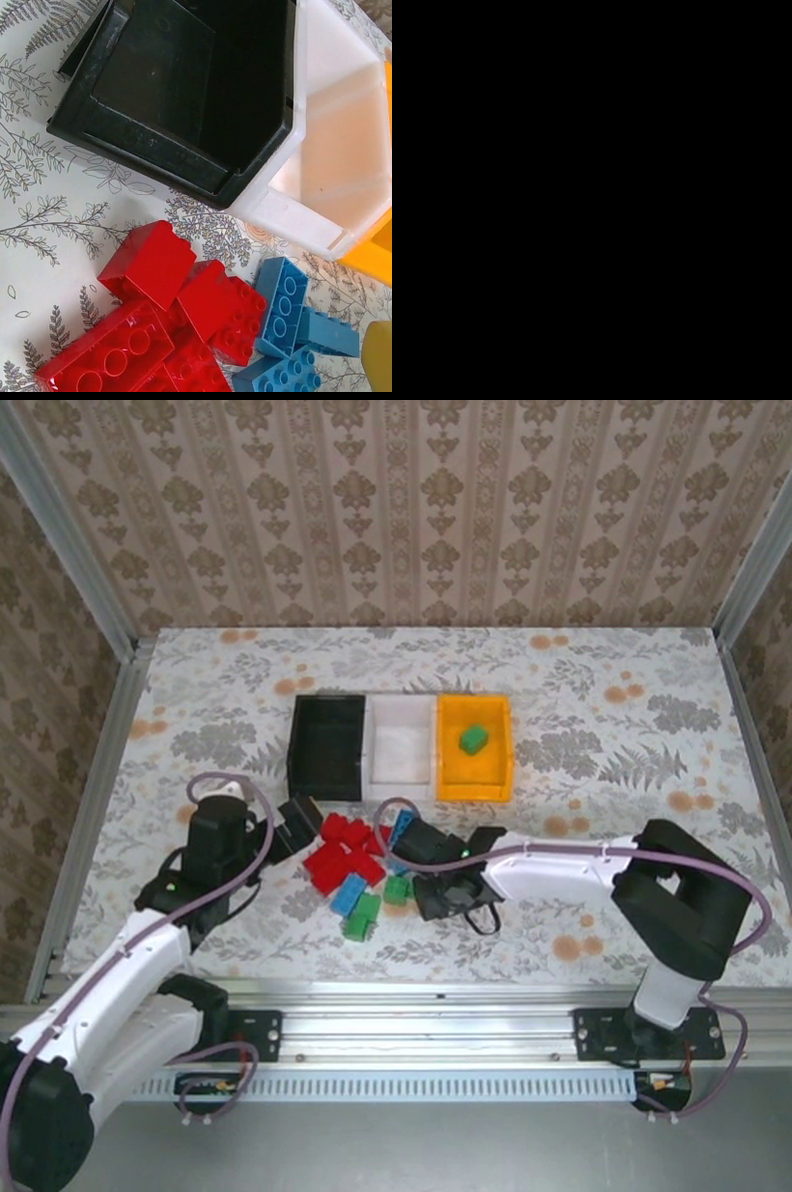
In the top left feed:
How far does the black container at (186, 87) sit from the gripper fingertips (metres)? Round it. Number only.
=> 0.23
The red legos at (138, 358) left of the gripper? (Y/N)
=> Y
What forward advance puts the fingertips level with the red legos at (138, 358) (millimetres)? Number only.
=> 68
